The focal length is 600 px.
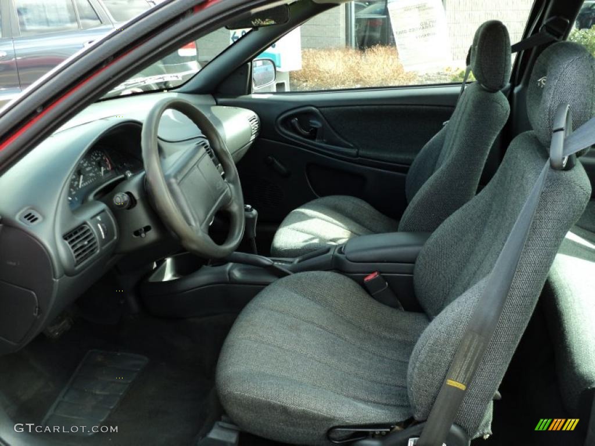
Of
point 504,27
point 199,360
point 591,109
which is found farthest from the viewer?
point 199,360

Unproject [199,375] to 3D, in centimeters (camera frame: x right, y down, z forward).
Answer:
(-32, 50, 196)

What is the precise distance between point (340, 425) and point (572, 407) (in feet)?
1.61

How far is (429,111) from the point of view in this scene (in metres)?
2.80

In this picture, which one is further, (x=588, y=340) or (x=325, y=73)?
(x=325, y=73)

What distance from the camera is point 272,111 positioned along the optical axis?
9.80 feet

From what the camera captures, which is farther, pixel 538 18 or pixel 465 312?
pixel 538 18

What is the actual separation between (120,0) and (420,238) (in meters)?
1.16

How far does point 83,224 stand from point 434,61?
100 centimetres

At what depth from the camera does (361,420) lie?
1243mm

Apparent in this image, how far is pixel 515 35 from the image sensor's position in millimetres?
2518

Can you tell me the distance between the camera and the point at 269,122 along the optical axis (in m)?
2.99

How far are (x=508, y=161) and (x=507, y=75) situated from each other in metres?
0.48

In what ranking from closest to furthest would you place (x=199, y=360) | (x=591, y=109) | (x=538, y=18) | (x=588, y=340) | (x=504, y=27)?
(x=591, y=109) < (x=588, y=340) < (x=504, y=27) < (x=199, y=360) < (x=538, y=18)

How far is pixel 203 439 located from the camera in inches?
56.3

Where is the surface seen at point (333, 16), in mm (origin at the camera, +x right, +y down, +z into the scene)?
(150, -851, 2463)

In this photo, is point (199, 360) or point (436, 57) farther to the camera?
point (199, 360)

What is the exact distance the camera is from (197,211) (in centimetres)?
169

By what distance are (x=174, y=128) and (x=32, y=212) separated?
0.84 metres

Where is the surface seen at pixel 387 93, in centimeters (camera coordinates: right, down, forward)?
(43, -62, 285)

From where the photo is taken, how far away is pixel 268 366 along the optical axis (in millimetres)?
1413

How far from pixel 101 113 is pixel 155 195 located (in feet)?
2.35

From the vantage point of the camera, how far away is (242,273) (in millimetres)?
2037
